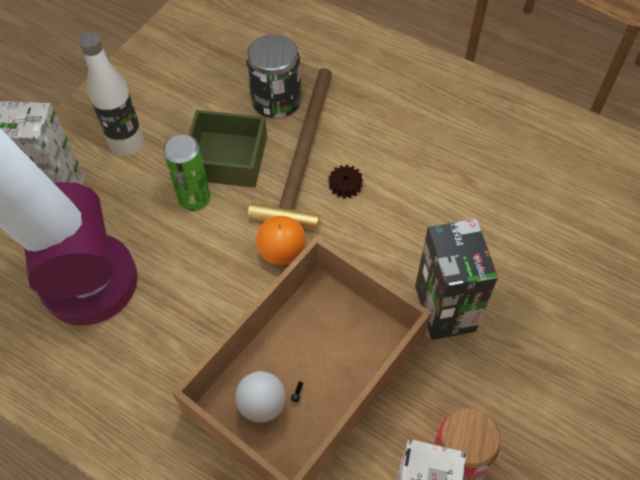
What is the distance between the camera and the ball at x=260, y=397 in m? A rough figure will do. Just the number.
0.95
How far off is the can at x=187, y=172 from the jar at x=471, y=439 in m? A rough figure will do. Just the number.
0.55
Would you say the spot at x=279, y=103 sits under 0.8 metres away from the camera? Yes or no?
No.
If I'm looking through this camera, how far away is the can at x=187, y=172 in m? A rough figure will do. Just the number.
1.09
What's the depth of the jar at x=471, y=439 in this frame in m? A rough figure will do. Just the number.
0.88
What distance is there between the ball at x=260, y=397 and the spot at x=295, y=74 in m? A rough figure will do. Just the number.
0.55
